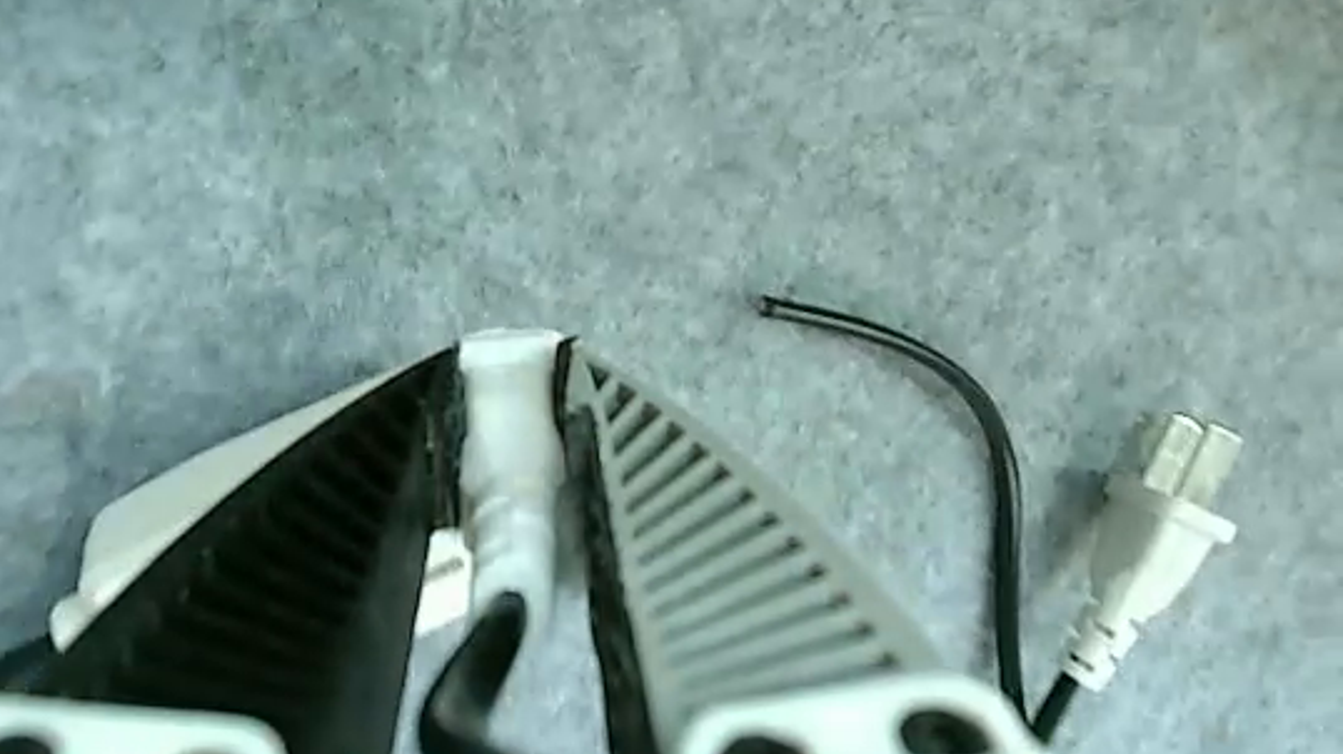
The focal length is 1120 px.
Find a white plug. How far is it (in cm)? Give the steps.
Position in the image: (512, 463)
Opposite edges: (460, 483), (562, 483)
Apparent size = 562 - 460 = 102 px
Real size ~ 1.1 cm
Depth = focal length * real size / apparent size = 1120 * 1.1 / 102 = 12.1 cm
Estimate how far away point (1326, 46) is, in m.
0.234
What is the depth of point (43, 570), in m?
0.158
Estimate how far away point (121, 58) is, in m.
0.148
